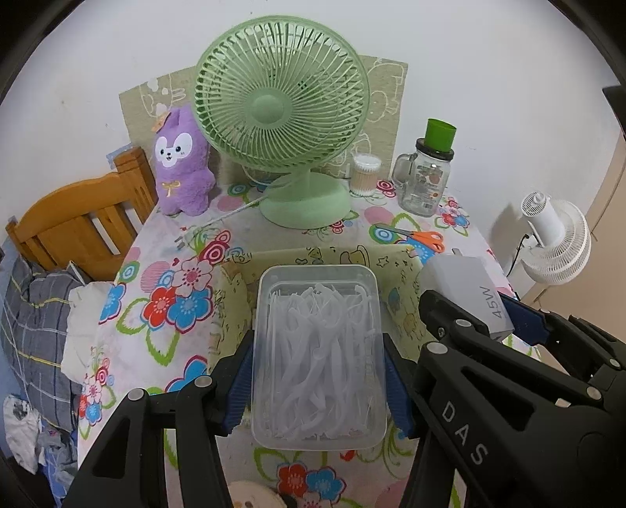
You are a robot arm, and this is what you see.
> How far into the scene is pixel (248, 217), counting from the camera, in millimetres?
418 mm
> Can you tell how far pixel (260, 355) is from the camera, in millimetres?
100 mm
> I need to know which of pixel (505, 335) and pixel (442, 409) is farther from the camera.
pixel (505, 335)
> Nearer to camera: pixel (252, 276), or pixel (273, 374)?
pixel (273, 374)
